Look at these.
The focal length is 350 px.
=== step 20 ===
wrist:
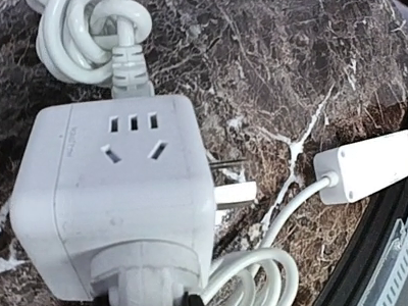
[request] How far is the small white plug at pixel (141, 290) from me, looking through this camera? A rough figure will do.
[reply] Approx. 8 centimeters.
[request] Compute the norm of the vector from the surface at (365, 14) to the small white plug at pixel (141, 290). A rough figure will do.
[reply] Approx. 48 centimeters.
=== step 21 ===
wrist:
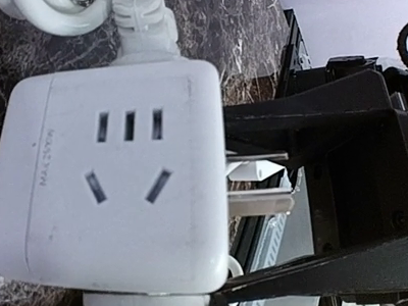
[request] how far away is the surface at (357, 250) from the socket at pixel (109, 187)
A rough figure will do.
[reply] Approx. 8 centimeters.
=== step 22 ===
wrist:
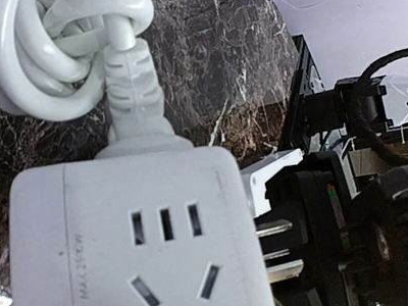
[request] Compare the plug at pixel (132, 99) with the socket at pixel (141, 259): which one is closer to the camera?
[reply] The socket.
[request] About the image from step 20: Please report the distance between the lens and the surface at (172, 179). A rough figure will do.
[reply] Approx. 9 centimeters.
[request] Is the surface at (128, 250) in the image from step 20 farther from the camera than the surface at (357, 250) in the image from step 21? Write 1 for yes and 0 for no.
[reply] 0
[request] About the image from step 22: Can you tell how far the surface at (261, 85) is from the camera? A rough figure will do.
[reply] Approx. 44 centimeters.
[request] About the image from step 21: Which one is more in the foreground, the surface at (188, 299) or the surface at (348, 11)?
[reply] The surface at (188, 299).
